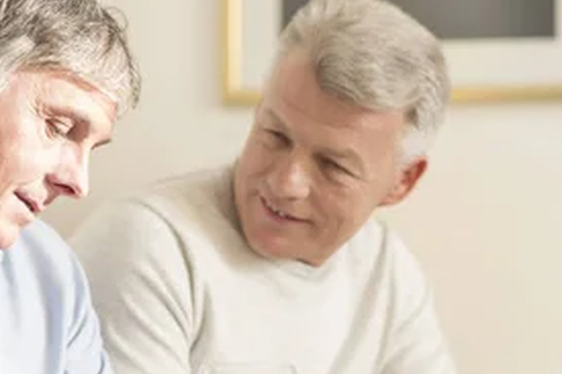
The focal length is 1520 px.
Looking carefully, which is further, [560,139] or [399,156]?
[560,139]

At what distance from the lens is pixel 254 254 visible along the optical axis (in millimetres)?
2136

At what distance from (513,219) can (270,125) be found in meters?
0.70

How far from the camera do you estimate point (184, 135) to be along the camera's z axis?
2.76 metres

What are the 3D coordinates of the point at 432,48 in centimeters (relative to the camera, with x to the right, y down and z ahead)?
(21, -20, 216)

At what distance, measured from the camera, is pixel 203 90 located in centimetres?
276

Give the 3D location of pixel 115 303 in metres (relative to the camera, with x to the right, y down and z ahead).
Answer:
(-0.21, 0.15, 1.98)

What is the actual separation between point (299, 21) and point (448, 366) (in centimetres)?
58

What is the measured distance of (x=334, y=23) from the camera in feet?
6.87

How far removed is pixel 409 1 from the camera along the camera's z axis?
2.72 metres

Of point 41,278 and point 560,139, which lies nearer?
point 41,278

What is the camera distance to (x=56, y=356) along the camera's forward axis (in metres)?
1.59

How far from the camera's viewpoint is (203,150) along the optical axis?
275cm

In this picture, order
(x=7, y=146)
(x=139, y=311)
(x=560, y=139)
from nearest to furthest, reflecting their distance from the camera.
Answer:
(x=7, y=146) < (x=139, y=311) < (x=560, y=139)

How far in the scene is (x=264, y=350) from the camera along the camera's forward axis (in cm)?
212

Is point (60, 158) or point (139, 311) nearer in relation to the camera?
point (60, 158)

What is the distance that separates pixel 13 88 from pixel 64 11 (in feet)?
0.29

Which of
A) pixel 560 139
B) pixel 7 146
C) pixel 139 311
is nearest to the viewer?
pixel 7 146

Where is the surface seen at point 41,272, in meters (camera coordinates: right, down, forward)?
(-0.26, 0.09, 1.64)

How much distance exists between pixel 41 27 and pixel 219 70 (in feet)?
4.33

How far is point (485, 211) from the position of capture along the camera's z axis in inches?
104

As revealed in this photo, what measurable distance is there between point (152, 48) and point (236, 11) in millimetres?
170

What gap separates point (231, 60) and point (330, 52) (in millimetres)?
691
